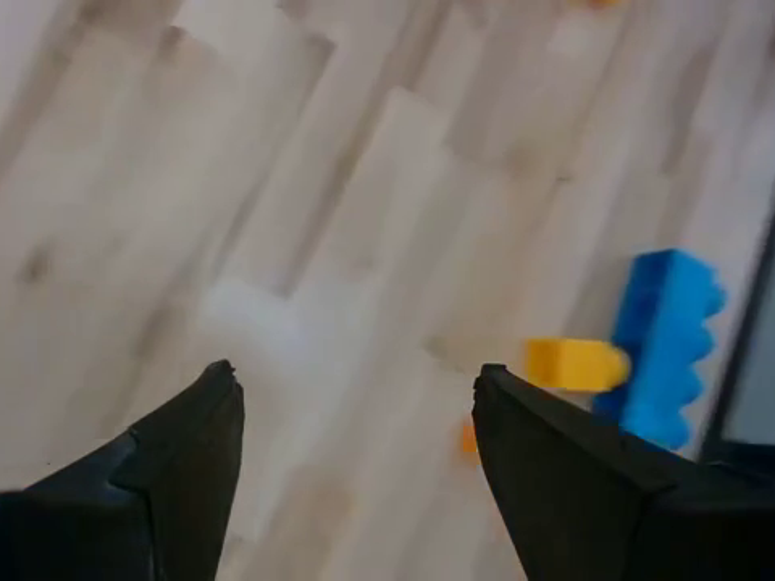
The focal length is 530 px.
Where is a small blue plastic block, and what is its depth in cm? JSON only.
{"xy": [672, 292], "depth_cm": 34.0}
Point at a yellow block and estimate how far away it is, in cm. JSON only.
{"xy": [569, 363], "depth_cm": 31.4}
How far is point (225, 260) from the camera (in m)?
0.293
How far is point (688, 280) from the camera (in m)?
0.345
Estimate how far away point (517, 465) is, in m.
0.086
